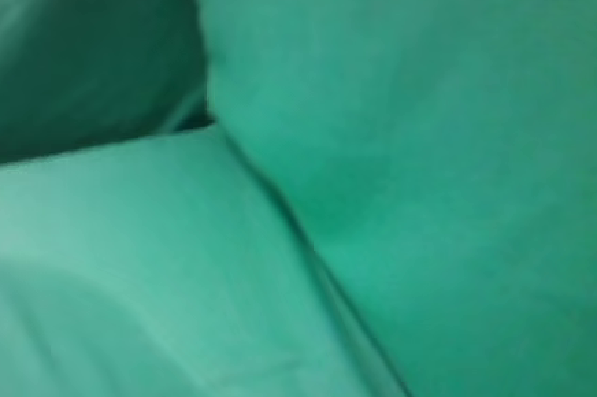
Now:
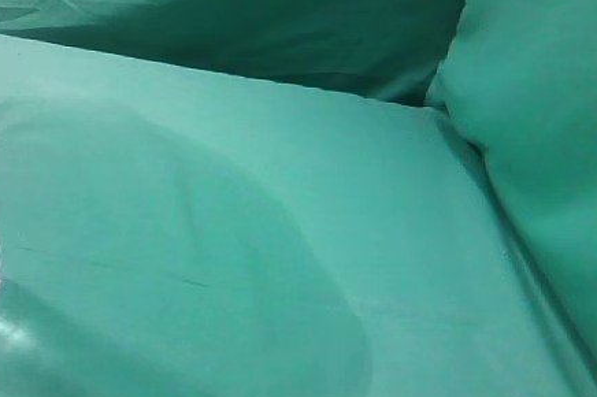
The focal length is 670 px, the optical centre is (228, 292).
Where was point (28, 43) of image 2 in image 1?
out of view
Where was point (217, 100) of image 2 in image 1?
[28, 200]
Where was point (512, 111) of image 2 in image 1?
[270, 150]
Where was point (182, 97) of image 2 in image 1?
out of view
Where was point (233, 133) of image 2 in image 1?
[53, 235]
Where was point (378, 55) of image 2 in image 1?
[154, 92]
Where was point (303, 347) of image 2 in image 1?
out of view
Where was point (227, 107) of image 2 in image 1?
[40, 204]
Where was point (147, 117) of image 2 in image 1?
out of view
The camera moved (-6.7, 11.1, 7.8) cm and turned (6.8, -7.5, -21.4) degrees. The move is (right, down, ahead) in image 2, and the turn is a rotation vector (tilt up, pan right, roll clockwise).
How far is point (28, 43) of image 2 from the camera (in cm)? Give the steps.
In image 1: out of view, so can't triangulate
Depth by eye ~ 64.8 cm
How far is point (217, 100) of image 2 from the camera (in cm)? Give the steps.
In image 1: (28, 200)
Lens distortion: small
With the camera's turn undone = (28, 200) rotated by (-6.8, 7.5, 21.4) degrees = (151, 232)
Parallax in y = 232 - 100 = 132 px
Pixels from centre = 232 - 292 = -60 px
Depth = (focal length * move down - pixels from centre * move ahead) / parallax = (670 * 11.1 - (-60) * 7.8) / 132 = (7437 - (-468)) / 132 = 7905 / 132 = 59.9 cm
